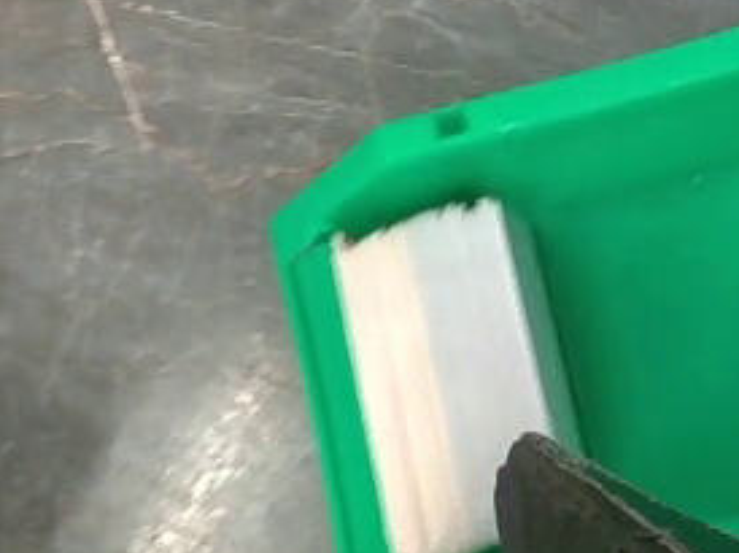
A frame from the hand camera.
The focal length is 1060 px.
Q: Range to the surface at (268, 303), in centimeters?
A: The camera is 33.5 centimeters from the surface at (268, 303).
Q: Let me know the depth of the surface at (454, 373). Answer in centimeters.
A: Close to 26.6 centimeters.
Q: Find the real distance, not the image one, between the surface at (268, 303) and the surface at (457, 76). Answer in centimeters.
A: roughly 9.2 centimeters
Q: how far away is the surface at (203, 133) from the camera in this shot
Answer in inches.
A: About 13.8 inches from the camera.
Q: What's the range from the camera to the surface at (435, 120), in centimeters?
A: It's about 26.0 centimeters away.
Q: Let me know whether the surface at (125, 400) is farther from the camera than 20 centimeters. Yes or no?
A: yes
